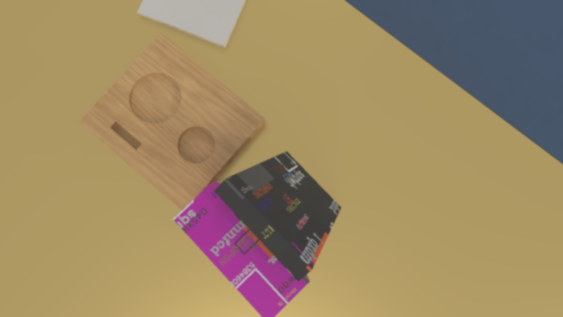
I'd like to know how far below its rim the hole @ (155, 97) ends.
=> 0.5 cm
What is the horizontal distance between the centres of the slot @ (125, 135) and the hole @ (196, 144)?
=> 5.7 cm
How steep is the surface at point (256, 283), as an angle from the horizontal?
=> 0 deg
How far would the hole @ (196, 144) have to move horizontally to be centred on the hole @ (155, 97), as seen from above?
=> 5.2 cm
